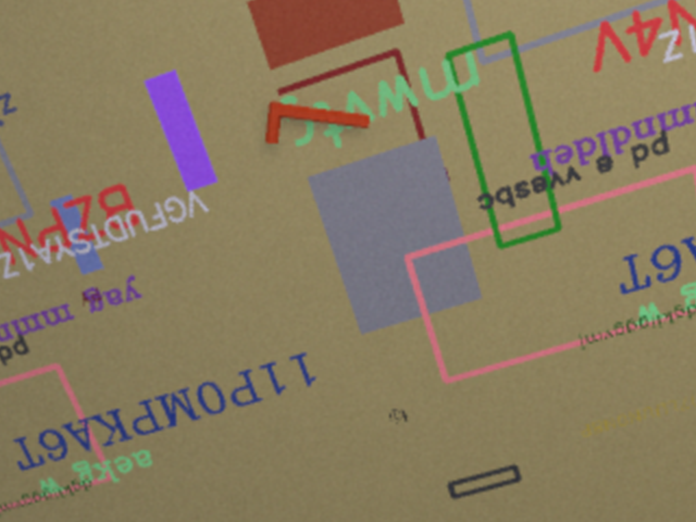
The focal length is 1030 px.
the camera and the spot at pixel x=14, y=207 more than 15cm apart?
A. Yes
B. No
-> A
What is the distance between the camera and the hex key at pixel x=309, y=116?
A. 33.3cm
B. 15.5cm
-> A
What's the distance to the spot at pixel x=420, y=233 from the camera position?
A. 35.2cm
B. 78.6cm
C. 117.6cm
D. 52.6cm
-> A
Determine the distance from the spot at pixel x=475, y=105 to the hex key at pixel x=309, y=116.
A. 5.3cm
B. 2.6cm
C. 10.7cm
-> A
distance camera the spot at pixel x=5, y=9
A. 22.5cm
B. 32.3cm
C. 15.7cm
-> B
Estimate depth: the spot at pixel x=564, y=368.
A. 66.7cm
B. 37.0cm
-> B
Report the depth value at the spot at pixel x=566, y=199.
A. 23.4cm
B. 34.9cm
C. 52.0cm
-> B
